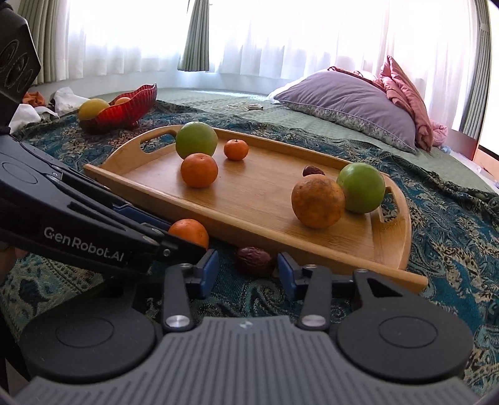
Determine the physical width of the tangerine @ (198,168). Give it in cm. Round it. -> 4 cm.
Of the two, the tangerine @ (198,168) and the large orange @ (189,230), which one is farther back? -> The tangerine.
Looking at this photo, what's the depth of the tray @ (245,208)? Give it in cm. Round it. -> 23 cm.
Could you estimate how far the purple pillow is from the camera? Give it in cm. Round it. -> 86 cm.
